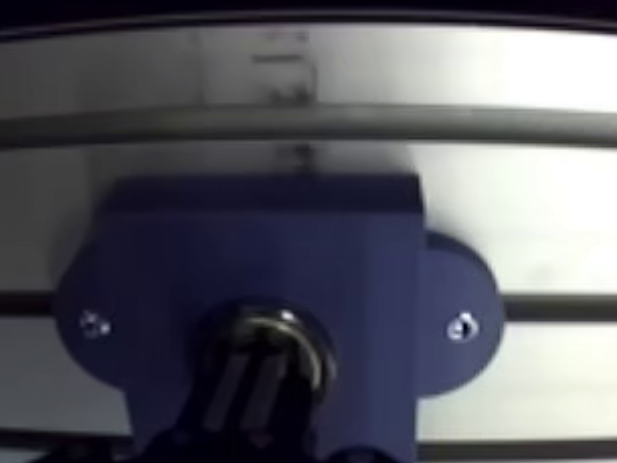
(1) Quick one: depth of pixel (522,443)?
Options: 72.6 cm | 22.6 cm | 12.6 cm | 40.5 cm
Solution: 22.6 cm
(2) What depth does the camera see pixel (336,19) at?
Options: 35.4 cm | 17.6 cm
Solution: 17.6 cm
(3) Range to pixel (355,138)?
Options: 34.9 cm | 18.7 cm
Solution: 18.7 cm
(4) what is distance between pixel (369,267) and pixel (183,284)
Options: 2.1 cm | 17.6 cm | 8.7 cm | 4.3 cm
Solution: 4.3 cm
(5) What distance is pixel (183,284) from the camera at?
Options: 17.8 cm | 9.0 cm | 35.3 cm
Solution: 17.8 cm
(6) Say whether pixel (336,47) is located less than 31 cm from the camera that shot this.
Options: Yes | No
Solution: Yes
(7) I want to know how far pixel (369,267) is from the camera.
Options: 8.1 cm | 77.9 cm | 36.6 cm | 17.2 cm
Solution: 17.2 cm
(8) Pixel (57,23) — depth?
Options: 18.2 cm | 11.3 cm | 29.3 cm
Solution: 18.2 cm
